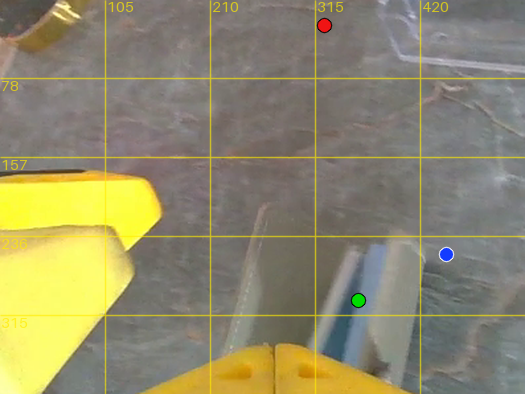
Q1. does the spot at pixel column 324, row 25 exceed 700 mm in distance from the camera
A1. no

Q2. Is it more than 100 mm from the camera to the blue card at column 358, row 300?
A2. yes

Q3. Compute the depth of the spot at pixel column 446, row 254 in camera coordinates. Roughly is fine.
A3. 214 mm

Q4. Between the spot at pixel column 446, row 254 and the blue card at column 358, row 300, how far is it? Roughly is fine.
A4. 76 mm

